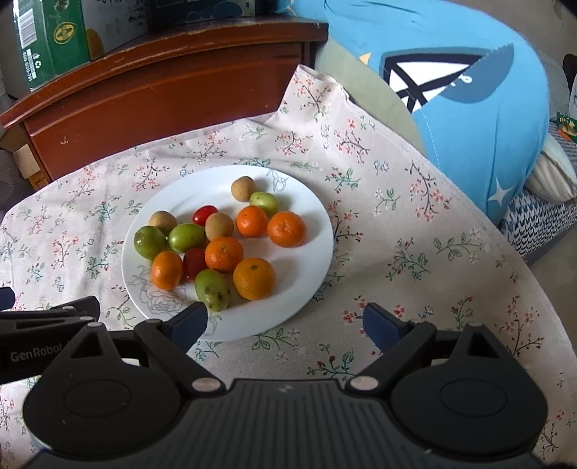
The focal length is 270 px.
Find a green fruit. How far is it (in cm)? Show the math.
Location: (213, 284)
Endpoints: (211, 269), (213, 312)
Apparent size = √((213 - 211)² + (312 - 269)²) = 43 px
Physical size ≈ 3.3 cm
Distance = focal length × physical size / apparent size = 270 × 3.3 / 43 = 20.7 cm
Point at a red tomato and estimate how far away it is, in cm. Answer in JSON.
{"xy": [194, 263], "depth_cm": 21.9}
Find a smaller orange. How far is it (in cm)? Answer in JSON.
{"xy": [166, 270], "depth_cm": 20.2}
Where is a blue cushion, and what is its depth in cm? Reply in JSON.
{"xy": [468, 108], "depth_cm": 14.4}
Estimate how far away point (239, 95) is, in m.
0.344
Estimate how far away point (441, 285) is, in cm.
21.7
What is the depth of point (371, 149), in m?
0.265
